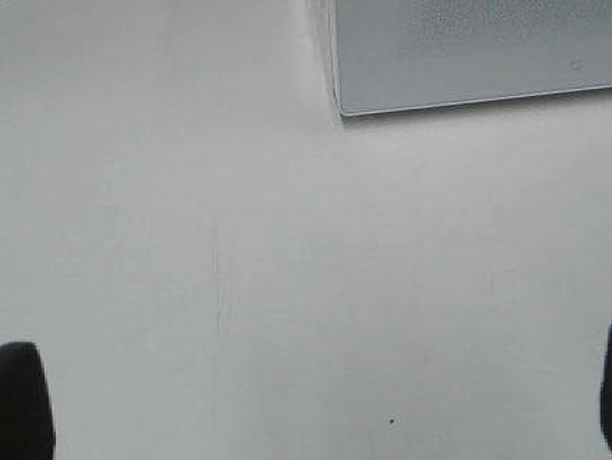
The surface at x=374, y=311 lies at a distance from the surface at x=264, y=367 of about 7 centimetres.
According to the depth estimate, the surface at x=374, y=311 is 43 centimetres from the camera.
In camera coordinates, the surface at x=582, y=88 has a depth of 52 centimetres.
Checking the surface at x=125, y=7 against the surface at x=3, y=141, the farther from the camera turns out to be the surface at x=125, y=7.
